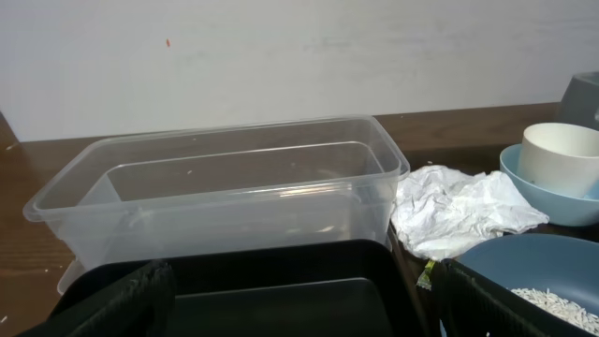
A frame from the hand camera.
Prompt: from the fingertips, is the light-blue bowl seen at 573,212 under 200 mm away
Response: Nope.

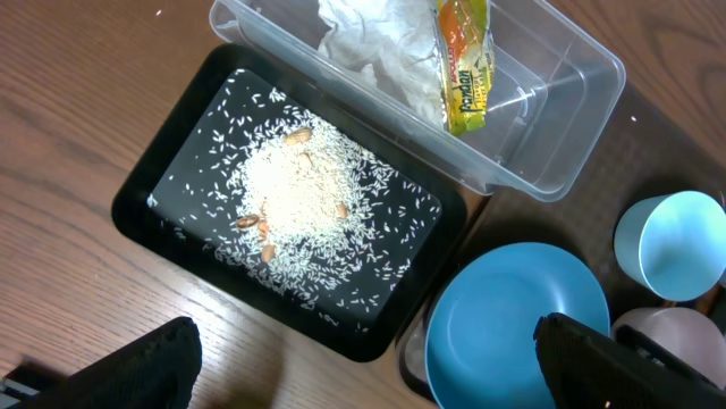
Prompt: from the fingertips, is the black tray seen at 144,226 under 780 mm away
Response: Yep.

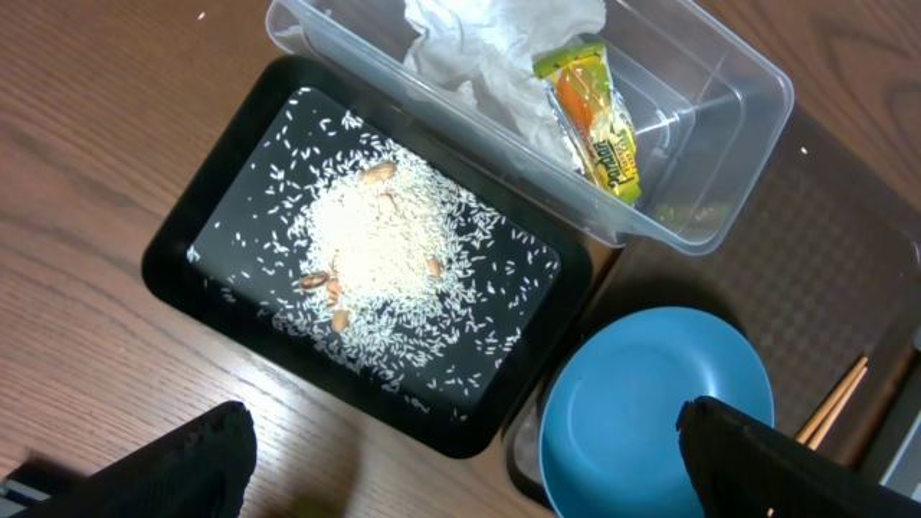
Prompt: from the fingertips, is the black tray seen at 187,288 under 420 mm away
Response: Yep.

